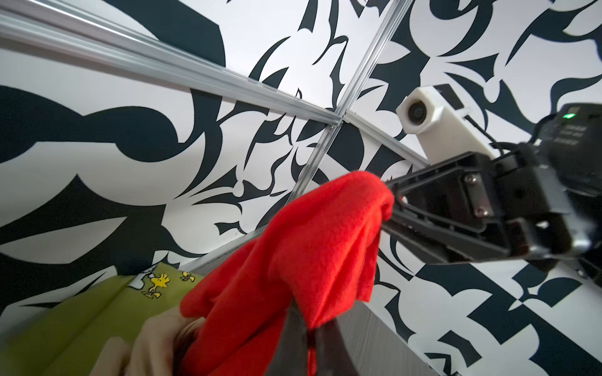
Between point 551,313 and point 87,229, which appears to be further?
point 551,313

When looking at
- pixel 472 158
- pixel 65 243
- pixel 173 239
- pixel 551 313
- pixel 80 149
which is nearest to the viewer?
pixel 472 158

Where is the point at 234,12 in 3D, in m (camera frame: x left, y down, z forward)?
(0.100, -0.217, 0.289)

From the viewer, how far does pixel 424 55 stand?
61.0 centimetres

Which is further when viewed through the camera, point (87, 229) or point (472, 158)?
point (87, 229)

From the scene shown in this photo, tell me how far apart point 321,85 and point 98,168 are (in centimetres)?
48.0

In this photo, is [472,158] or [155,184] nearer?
[472,158]

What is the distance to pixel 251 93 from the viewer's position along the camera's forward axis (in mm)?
340

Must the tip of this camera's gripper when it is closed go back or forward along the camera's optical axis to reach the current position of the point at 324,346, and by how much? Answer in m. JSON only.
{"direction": "back", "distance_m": 0.033}

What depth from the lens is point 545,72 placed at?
1.642ft

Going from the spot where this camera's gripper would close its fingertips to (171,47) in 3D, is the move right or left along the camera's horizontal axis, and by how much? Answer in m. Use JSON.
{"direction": "left", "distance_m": 0.158}

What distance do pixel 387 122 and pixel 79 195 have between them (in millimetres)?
712

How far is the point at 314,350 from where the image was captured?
6.9 cm

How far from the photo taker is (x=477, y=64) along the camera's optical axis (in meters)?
0.557

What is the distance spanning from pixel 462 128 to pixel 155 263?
55.4 centimetres

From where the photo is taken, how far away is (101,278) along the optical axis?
356mm

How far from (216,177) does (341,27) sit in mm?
427

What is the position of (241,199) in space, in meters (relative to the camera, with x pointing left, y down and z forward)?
(0.181, 0.048, 0.577)

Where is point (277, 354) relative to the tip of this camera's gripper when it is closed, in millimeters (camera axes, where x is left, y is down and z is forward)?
(8, -5, -35)

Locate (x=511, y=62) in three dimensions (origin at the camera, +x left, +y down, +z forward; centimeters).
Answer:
(-51.3, -27.9, 52.6)

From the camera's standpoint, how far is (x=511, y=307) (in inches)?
22.59

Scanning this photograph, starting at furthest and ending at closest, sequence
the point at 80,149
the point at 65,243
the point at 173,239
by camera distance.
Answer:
the point at 173,239, the point at 65,243, the point at 80,149

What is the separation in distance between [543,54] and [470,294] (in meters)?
0.610

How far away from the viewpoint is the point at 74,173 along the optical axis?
0.257 metres

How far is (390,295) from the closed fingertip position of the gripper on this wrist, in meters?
0.759

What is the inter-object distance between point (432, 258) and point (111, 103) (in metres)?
0.364

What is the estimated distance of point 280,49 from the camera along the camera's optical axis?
1.272 ft
